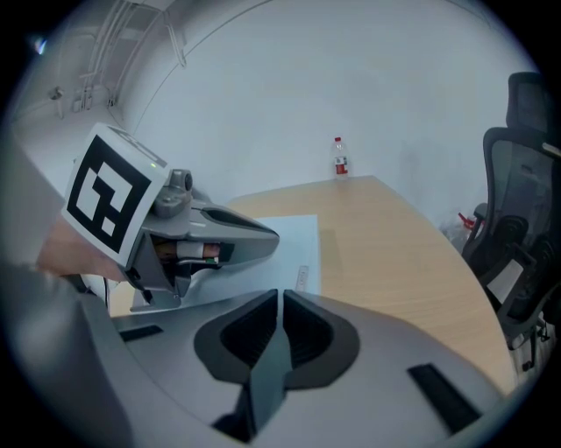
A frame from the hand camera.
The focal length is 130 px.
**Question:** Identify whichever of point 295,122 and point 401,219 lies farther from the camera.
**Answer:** Point 295,122.

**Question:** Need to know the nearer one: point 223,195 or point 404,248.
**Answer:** Point 404,248.

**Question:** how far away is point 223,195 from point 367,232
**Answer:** 106.4 cm.

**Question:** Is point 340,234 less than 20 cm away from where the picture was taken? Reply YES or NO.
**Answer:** NO.

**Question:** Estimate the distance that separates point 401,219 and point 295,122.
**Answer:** 70.4 cm.

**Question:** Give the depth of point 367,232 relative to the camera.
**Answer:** 27.4 cm.

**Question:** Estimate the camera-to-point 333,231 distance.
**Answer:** 31.3 cm.

